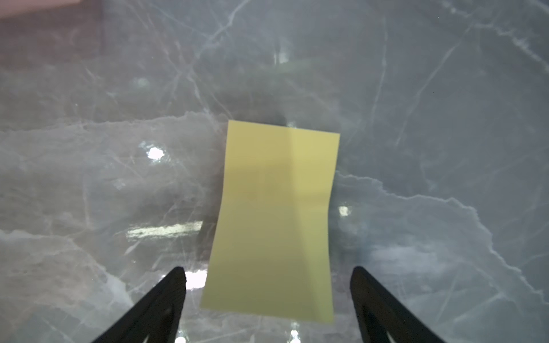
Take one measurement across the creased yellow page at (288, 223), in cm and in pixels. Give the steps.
Physical size: about 5.3 cm
Edges: (218, 214), (328, 228)
Apparent size = sqrt((328 - 218)^2 + (228 - 214)^2) = 111 px
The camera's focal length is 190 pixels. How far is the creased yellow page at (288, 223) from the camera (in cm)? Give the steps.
Distance = focal length * physical size / apparent size = 190 * 5.3 / 111 = 9.1 cm
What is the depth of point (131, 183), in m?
0.10
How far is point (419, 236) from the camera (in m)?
0.10
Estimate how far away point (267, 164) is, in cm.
9.1
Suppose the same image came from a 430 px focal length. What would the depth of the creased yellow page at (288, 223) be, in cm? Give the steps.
Distance = focal length * physical size / apparent size = 430 * 5.3 / 111 = 20.5 cm
